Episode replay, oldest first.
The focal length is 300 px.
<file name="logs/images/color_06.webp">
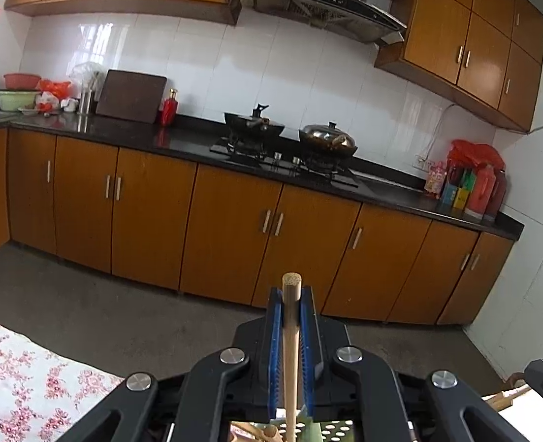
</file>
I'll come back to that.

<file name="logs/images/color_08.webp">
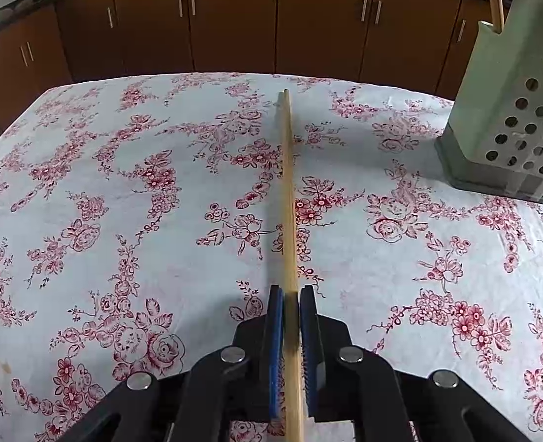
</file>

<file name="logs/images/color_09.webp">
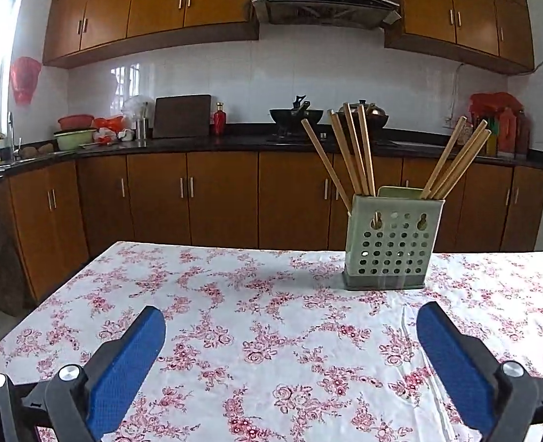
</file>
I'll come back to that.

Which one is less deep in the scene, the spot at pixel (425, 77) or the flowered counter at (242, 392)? the flowered counter at (242, 392)
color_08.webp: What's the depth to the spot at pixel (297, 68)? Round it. 1.2 m
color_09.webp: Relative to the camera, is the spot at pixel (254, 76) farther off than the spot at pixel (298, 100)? yep
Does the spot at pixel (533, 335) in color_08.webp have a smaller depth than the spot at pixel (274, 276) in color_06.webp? yep
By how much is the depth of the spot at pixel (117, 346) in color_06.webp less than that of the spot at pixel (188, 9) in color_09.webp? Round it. 0.4 m
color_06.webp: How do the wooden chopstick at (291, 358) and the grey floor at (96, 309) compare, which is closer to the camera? the wooden chopstick
